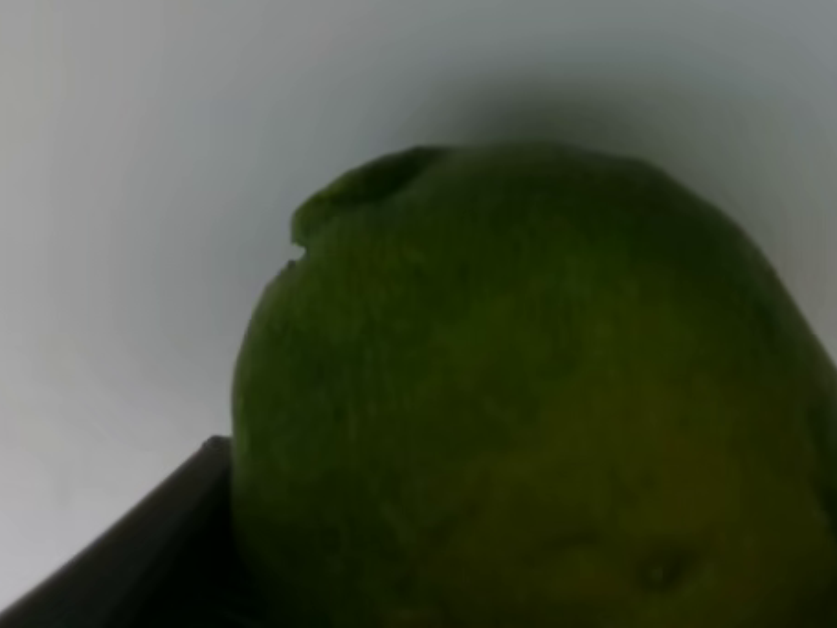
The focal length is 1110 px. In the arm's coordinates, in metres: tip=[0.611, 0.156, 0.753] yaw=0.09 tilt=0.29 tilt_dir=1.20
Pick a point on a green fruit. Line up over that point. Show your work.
Green fruit: pixel (555, 390)
Where the gripper would land: (585, 464)
Gap right in the image ~ -0.008 m
Gap up in the image ~ 0.020 m
Image right, in the arm's axes = (cos(yaw), sin(yaw)) = (cos(0.09), sin(0.09)) = (0.996, 0.090)
Image up, in the arm's axes = (-sin(yaw), cos(yaw)) = (-0.090, 0.996)
Move = gap right * image right + gap up * image up = -0.008 * (0.996, 0.090) + 0.020 * (-0.090, 0.996) = (-0.010, 0.019) m
New position = tip + move = (0.611, 0.156) + (-0.010, 0.019) = (0.601, 0.175) m
Length of the move = sqrt((-0.010)**2 + 0.019**2) = 0.021 m
Lined up before the move (within 0.02 m)? 0.021 >= 0.02, so no
